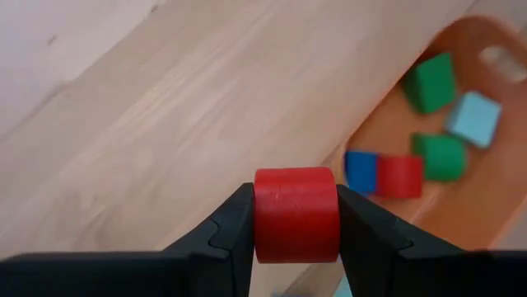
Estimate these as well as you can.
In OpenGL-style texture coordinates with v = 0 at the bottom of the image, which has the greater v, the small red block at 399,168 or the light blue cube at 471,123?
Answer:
the light blue cube
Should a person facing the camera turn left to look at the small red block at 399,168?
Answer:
yes
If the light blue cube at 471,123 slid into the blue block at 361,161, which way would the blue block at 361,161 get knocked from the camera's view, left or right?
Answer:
left
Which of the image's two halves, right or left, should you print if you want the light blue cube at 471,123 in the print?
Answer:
right
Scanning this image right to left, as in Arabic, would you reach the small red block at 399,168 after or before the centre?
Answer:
before
